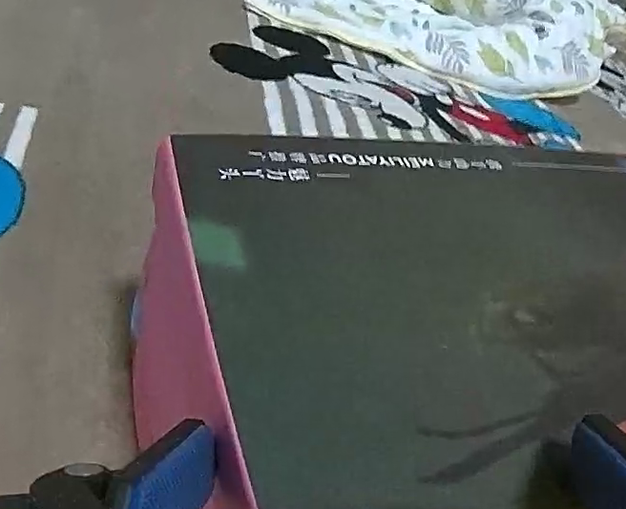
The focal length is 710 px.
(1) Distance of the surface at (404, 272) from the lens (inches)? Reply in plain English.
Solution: From the lens, the surface at (404, 272) is about 7.6 inches away.
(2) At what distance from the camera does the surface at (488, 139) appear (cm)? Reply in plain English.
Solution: The surface at (488, 139) sits 60.8 centimetres from the camera.
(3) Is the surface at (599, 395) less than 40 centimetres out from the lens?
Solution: yes
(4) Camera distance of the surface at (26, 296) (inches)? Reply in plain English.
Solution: Looking through the camera, the surface at (26, 296) is about 11.9 inches away.
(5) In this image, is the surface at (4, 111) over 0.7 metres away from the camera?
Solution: no
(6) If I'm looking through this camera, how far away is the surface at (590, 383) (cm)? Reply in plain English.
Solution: The surface at (590, 383) appears at a camera distance of 17.1 centimetres.
